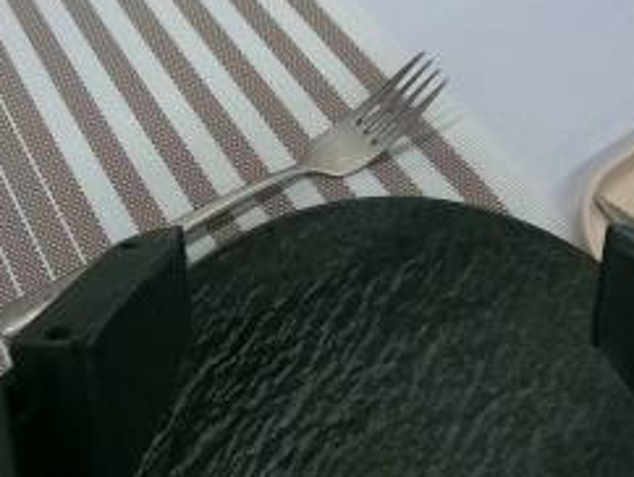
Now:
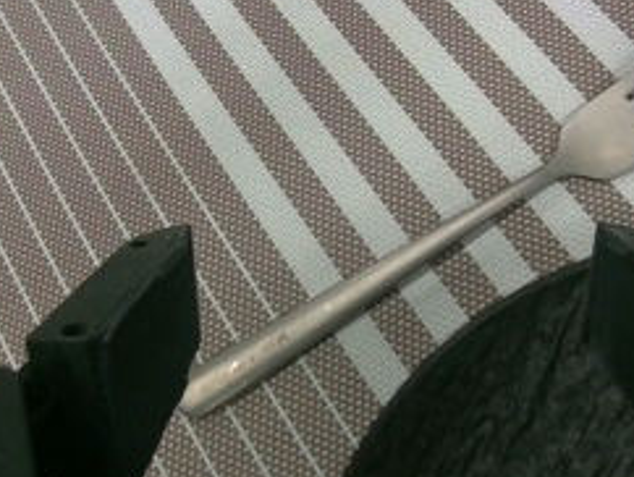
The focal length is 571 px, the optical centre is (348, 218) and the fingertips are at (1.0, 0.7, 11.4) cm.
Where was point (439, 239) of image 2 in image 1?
[216, 210]
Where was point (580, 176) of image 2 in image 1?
[322, 174]
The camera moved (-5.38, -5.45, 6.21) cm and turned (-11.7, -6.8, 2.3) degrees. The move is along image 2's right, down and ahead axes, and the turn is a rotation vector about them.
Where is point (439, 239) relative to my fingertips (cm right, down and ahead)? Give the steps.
In image 1: (216, 210)
Lens distortion: small
Without the rotation = (216, 210) rotated by (11.7, 6.8, -2.3) degrees = (281, 97)
Disparity in x = 281 - 439 = -158 px
Pixels from centre = 281 - 348 = -67 px
Depth = (focal length * move right - pixels from centre * move ahead) / disparity = (571 * (-5.38) - (-67) * 6.21) / (-158) = (-3071.98 - (-416.07)) / (-158) = -2655.91 / (-158) = 16.8 cm
Right of the camera = (x - centre x) * depth / focal length = (439 - 348) * 16.8 / 571 = 2.7 cm
Down from the camera = (y - centre y) * depth / focal length = (239 - 218) * 16.8 / 571 = 0.6 cm
Offset = (right, down, depth) - fingertips = (2.7, 0.6, 16.8) - (1.0, 0.7, 11.4) = (1.7, -0.1, 5.4) cm
Between the fingers? no
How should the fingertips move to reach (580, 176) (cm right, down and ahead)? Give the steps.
In image 1: (322, 174)
Lens distortion: small
Without the rotation = (322, 174) rotated by (11.7, 6.8, -2.3) degrees = (386, 53)
Disparity in x = 386 - 580 = -194 px
Pixels from centre = 386 - 348 = 38 px
Depth = (focal length * move right - pixels from centre * move ahead) / disparity = (571 * (-5.38) - 38 * 6.21) / (-194) = (-3071.98 - 235.98) / (-194) = -3307.96 / (-194) = 17.1 cm
Right of the camera = (x - centre x) * depth / focal length = (580 - 348) * 17.1 / 571 = 6.9 cm
Down from the camera = (y - centre y) * depth / focal length = (176 - 218) * 17.1 / 571 = -1.3 cm
Offset = (right, down, depth) - fingertips = (6.9, -1.3, 17.1) - (1.0, 0.7, 11.4) = (5.9, -2.0, 5.7) cm
Between the fingers? no
